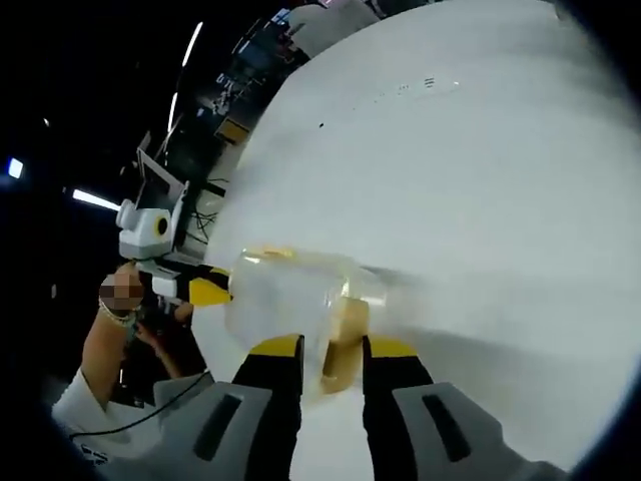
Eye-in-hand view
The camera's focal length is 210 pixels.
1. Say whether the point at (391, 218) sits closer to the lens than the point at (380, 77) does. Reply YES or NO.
YES
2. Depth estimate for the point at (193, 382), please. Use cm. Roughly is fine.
37 cm
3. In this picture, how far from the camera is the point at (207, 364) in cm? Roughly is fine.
42 cm
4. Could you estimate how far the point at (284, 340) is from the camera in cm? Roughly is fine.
10 cm
